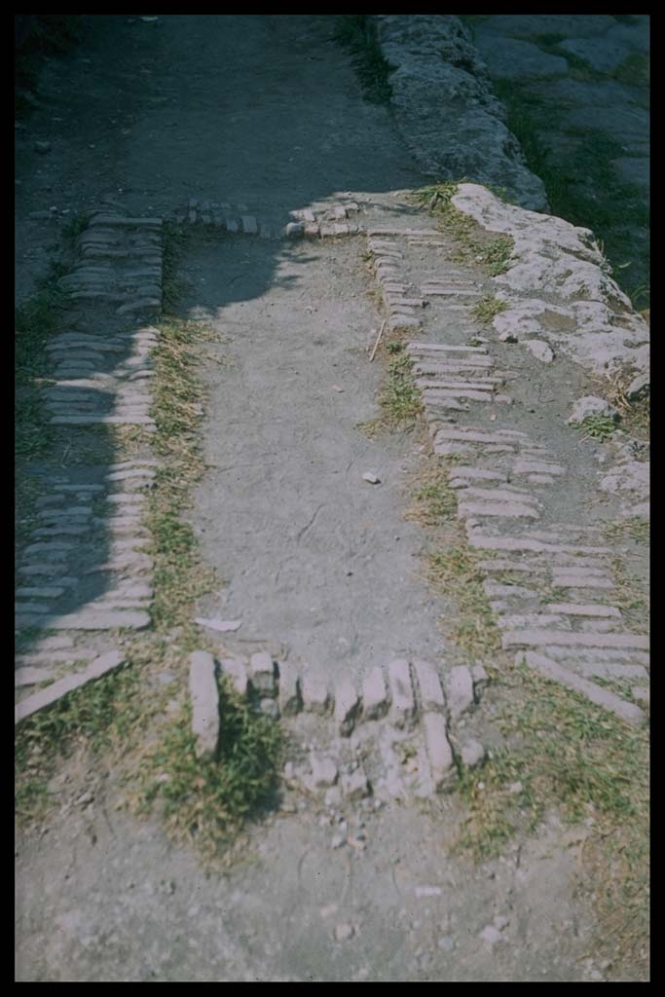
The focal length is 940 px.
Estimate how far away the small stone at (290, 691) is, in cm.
324.2
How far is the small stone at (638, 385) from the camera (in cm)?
502.0
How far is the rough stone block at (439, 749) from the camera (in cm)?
313.7
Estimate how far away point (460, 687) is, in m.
3.31
